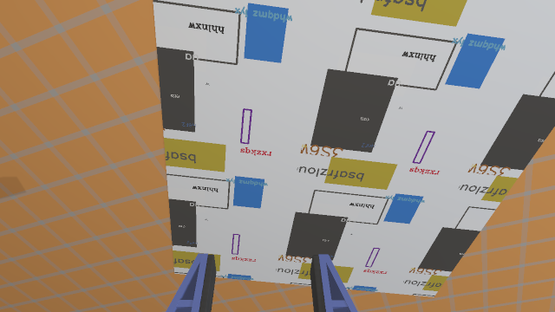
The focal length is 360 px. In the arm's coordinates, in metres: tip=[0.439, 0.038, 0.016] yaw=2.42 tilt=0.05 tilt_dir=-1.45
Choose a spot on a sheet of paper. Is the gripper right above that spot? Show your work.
Sheet of paper: pixel (348, 131)
Going straight down, the gripper lands at: (271, 132)
Gap right in the picture ≈ 0.042 m
Gap up in the picture ≈ 0.002 m
Picture right, in the arm's axes = (cos(yaw), sin(yaw)) = (cos(2.42), sin(2.42)) = (-0.751, 0.661)
Picture up, in the arm's axes = (-sin(yaw), cos(yaw)) = (-0.661, -0.751)
Move = gap right × picture right + gap up × picture up = 0.042 × (-0.751, 0.661) + 0.002 × (-0.661, -0.751) = (-0.033, 0.026) m
Goal = tip + move = (0.439, 0.038) + (-0.033, 0.026) = (0.406, 0.064) m
Distance to move = √((-0.033)² + 0.026²) = 0.042 m
Lined up (within 0.02 m)? 0.042 ≥ 0.02, so no
